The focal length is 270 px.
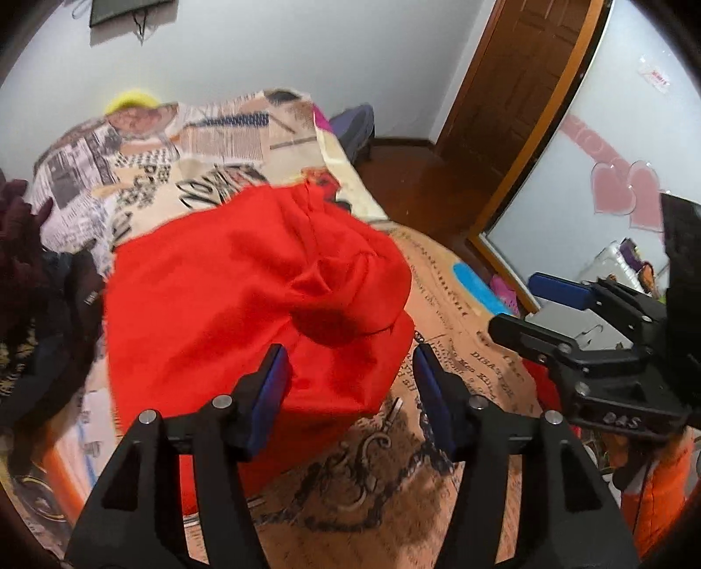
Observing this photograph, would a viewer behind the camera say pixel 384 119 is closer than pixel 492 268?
No

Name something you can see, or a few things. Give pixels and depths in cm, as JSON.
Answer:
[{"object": "wooden door", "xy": [517, 88], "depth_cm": 108.3}, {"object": "large red garment", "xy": [246, 298], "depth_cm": 15.5}, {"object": "newspaper-print blanket", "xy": [443, 315], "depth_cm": 26.0}]

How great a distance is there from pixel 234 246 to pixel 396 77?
66.73 inches

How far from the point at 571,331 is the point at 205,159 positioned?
3.513 feet

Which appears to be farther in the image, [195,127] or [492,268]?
[492,268]

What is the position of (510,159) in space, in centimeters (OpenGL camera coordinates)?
(101.6, 79.8, -135.7)

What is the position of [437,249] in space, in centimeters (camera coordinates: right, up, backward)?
(11.7, 4.6, -35.0)

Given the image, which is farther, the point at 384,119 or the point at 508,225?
the point at 384,119

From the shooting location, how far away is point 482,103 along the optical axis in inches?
52.83

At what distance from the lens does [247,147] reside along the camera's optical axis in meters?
0.473

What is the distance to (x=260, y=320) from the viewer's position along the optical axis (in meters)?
0.157

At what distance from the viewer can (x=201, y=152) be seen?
40.9 cm

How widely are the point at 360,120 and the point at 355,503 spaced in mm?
1409

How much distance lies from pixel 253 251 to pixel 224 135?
44.6 centimetres

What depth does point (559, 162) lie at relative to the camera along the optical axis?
0.706 metres

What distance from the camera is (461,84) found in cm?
138.7

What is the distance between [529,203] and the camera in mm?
901

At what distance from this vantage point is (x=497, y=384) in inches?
8.27
